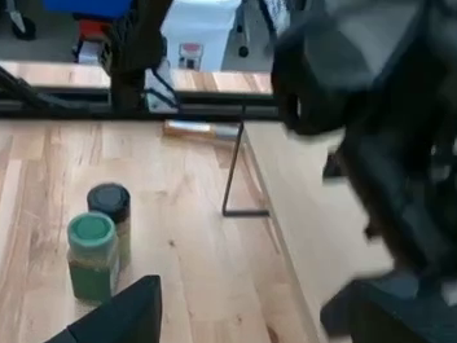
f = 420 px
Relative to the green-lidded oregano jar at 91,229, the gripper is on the right.
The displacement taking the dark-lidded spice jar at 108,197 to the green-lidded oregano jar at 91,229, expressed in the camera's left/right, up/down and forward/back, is 0.008 meters to the left, 0.033 meters down and 0.033 meters back.
